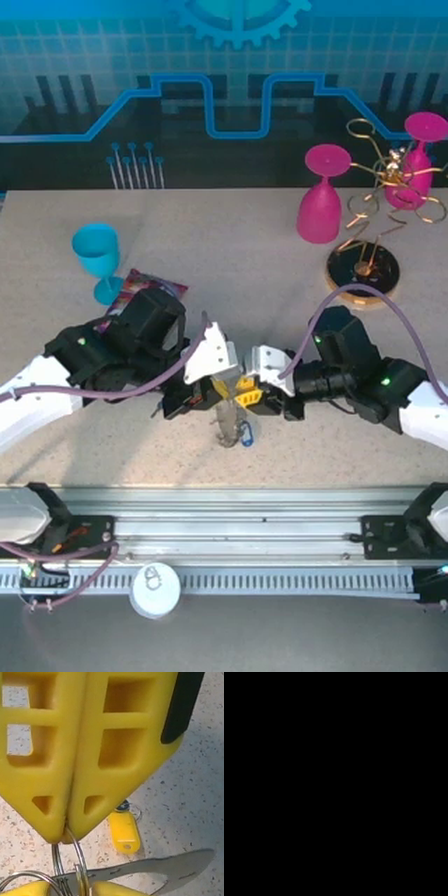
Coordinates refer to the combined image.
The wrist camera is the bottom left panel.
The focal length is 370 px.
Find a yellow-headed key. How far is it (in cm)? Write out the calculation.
Location: (123, 827)
Edge pixels: (109, 829), (137, 827)
Apparent size = √((137 - 109)² + (829 - 827)²) = 28 px
Real size ≈ 2.4 cm
Distance = focal length · real size / apparent size = 370 · 2.4 / 28 = 31.7 cm
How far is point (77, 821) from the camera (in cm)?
8.8
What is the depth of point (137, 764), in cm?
8.5
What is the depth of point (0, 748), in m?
0.07
